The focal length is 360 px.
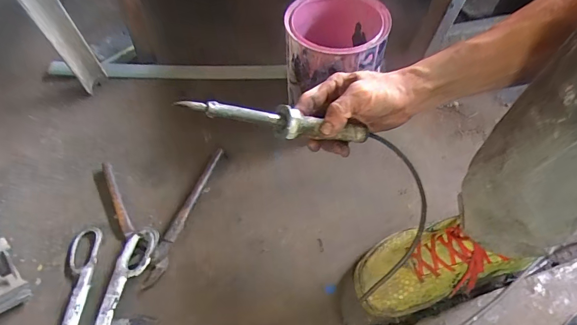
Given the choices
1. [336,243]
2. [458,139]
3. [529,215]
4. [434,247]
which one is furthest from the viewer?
[458,139]

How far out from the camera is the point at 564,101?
0.262m

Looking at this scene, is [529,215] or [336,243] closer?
[529,215]

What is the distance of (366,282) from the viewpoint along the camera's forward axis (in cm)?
49.4

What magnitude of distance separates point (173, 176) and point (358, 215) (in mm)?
338

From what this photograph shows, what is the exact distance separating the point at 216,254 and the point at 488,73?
1.426ft

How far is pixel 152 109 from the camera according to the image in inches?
28.72

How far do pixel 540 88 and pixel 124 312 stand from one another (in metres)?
0.553

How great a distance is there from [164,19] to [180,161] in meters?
0.745

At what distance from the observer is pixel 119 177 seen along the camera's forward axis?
63.5 cm

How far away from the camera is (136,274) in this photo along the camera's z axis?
0.523m

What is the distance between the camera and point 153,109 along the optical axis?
0.730 meters

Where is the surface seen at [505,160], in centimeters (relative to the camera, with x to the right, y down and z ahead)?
(20.8, -0.2, 34.7)

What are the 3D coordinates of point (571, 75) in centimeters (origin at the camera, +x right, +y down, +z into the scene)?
(19.7, -6.1, 25.2)

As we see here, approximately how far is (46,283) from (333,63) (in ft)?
1.752

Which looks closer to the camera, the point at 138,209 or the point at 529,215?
the point at 529,215

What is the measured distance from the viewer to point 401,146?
25.26 inches

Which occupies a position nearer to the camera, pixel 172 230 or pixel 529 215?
pixel 529 215

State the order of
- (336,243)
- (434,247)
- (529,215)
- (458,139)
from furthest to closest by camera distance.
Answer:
(458,139)
(336,243)
(434,247)
(529,215)

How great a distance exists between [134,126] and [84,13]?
0.465 metres

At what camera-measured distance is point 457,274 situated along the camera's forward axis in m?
0.461

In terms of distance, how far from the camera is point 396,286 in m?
0.476

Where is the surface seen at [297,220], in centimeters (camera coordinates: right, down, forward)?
(1.4, 9.3, 58.0)
